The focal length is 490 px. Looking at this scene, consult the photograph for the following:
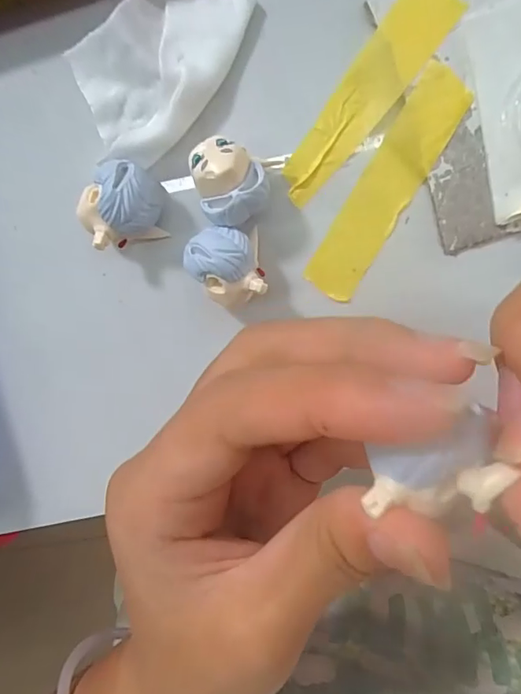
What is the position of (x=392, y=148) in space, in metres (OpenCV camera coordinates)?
(0.046, -0.069, 0.169)

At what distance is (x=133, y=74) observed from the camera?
0.16 meters

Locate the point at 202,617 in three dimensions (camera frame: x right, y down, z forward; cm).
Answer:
(-1.3, 6.2, 11.2)

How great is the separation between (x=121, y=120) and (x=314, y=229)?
0.08m

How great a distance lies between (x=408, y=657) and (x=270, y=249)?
192 mm

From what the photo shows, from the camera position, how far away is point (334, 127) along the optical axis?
0.17 m

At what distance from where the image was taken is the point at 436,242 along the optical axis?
0.18 metres

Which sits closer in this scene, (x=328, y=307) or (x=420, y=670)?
(x=328, y=307)

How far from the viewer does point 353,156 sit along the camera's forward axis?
172 mm

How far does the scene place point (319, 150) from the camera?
6.75 inches

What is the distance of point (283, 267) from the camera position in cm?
17.9

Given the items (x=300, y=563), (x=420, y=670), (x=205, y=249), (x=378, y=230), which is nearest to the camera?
(x=300, y=563)

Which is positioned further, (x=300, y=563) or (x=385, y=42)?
(x=385, y=42)

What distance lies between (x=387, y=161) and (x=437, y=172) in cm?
1.8

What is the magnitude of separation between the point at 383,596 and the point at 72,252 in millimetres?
229

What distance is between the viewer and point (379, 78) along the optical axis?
0.543ft

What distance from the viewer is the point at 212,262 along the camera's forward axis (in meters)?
0.16

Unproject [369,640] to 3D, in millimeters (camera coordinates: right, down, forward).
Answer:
(52, 139, 231)

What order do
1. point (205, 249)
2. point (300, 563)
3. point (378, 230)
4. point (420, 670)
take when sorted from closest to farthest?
1. point (300, 563)
2. point (205, 249)
3. point (378, 230)
4. point (420, 670)

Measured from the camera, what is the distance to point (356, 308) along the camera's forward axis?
18.2 cm

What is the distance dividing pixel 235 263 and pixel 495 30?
114 millimetres

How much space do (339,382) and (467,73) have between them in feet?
0.45

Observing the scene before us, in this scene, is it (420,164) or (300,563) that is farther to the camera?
(420,164)
